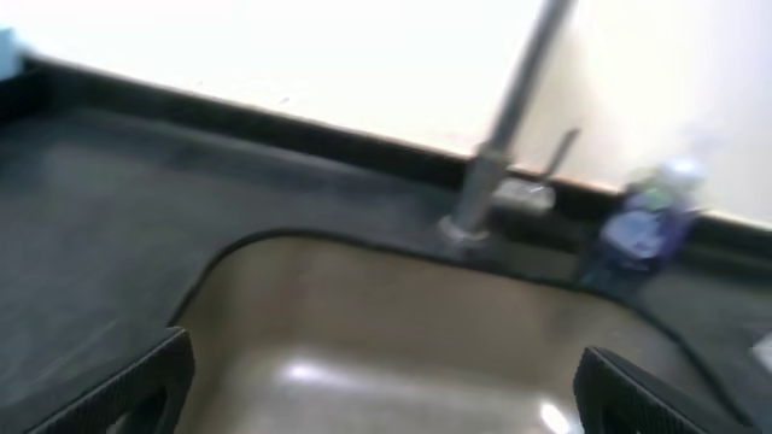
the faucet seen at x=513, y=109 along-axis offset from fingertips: 0.290 m
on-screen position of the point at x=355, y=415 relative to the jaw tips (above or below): below
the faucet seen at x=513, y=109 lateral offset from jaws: right by 0.110 m
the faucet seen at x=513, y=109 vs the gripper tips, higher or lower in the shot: higher
